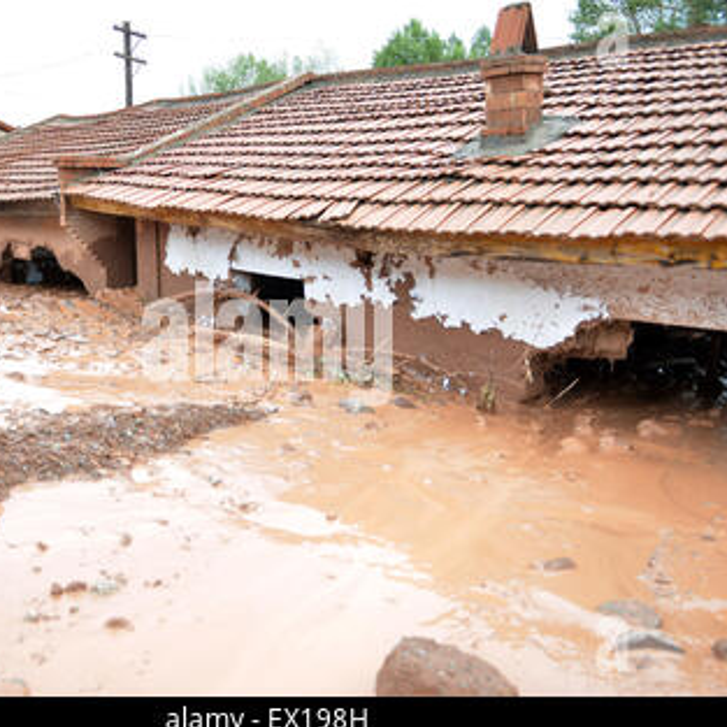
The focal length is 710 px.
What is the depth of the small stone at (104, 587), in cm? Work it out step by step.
Endpoints: (87, 586), (121, 586)
Real span ≈ 14.9 cm
Span in pixels = 121 - 87 = 34 px
Depth = focal length · real span / span in pixels = 710 · 14.9 / 34 = 311.1 cm
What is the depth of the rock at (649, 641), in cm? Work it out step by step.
Endpoints: (614, 645), (683, 649)
Real span ≈ 27.7 cm
Span in pixels = √((683 - 614)² + (649 - 645)²) = 69 px
Depth = focal length · real span / span in pixels = 710 · 27.7 / 69 = 285.0 cm
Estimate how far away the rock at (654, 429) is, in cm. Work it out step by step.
Endpoints: (635, 430), (679, 430)
Real span ≈ 34.1 cm
Span in pixels = 679 - 635 = 44 px
Depth = focal length · real span / span in pixels = 710 · 34.1 / 44 = 550.2 cm
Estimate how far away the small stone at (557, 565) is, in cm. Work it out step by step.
Endpoints: (542, 565), (576, 563)
Real span ≈ 16.9 cm
Span in pixels = √((576 - 542)² + (565 - 563)²) = 34 px
Depth = focal length · real span / span in pixels = 710 · 16.9 / 34 = 352.9 cm
